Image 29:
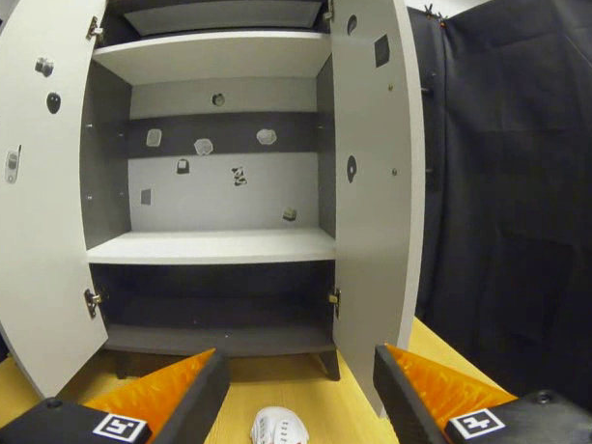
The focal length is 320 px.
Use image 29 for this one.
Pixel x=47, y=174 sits 0.358 m from the camera.
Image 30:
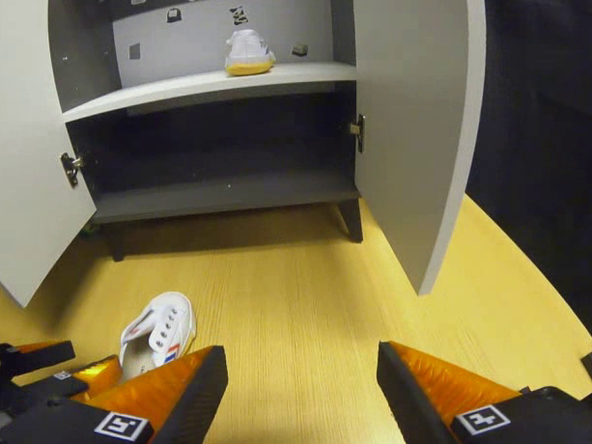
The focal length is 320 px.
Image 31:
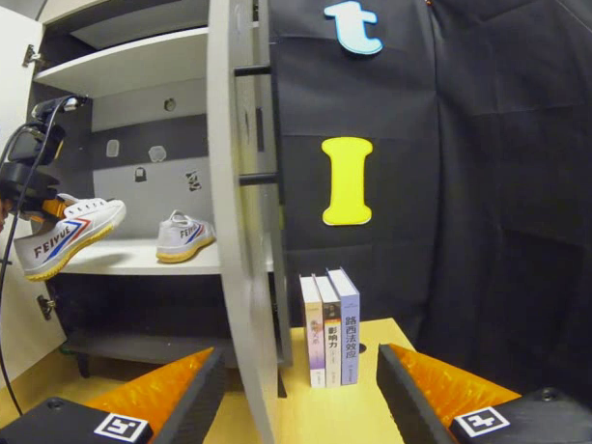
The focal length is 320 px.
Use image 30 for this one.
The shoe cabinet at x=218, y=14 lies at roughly 0.508 m from the camera.
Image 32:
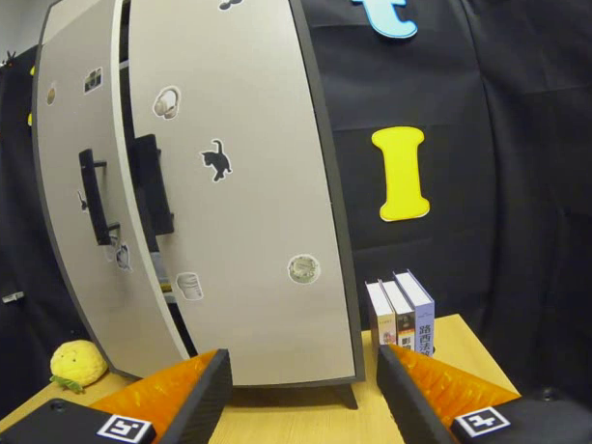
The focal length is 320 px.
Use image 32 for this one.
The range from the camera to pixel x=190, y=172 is 0.385 m.
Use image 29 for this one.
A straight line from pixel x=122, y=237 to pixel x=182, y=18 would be 0.647 m long.
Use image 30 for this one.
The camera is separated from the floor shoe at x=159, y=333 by 0.321 m.
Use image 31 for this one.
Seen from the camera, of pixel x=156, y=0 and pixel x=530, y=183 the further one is pixel x=530, y=183.
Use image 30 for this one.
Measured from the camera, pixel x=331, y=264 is 0.525 m away.
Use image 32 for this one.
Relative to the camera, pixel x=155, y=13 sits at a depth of 0.332 m.
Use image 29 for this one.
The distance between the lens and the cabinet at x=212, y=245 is 0.588 m.
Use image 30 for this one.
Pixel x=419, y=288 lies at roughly 0.292 m from the camera.
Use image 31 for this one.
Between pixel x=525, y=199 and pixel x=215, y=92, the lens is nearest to pixel x=215, y=92.
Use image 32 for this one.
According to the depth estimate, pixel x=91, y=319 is 0.466 m from the camera.
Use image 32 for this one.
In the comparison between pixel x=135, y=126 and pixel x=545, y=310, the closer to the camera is pixel x=135, y=126.
